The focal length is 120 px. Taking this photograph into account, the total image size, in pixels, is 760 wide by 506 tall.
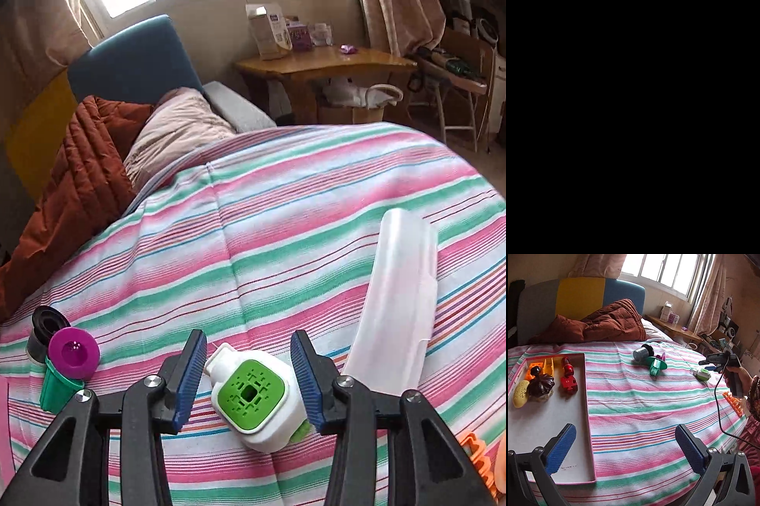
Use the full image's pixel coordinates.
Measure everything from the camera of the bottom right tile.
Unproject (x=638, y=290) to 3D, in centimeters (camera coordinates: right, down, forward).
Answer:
(5.8, -81.0, 85.6)

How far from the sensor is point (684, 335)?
1.016m

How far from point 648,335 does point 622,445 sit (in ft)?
1.999

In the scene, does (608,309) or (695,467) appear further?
(608,309)

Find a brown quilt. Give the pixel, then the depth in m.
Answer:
[607,324], 0.447 m

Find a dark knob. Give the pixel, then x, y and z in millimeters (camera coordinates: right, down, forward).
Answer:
(540, 383), at (-179, 2, 178)

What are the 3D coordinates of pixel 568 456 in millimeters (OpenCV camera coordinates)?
(-100, 116, 134)

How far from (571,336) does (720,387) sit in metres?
0.683

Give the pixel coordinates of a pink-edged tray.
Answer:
(586, 393)

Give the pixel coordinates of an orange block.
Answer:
(530, 375)

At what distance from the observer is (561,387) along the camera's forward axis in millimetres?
232

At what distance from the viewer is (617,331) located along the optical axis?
467mm

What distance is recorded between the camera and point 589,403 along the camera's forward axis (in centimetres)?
22.7

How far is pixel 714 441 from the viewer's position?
227 millimetres

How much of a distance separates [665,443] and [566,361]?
0.295m

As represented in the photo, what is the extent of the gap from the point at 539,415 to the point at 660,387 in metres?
0.309

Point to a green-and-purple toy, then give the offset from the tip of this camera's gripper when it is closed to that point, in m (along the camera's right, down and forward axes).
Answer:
(656,364), offset (0.080, -0.093, 0.237)

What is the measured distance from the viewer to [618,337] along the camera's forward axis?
0.482m

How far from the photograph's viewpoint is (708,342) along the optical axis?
4.873ft

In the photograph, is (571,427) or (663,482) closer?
(571,427)

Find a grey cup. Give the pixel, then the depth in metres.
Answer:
(643, 353), 0.391 metres

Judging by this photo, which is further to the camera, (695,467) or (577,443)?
(577,443)

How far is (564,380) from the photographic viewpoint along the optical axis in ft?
0.755
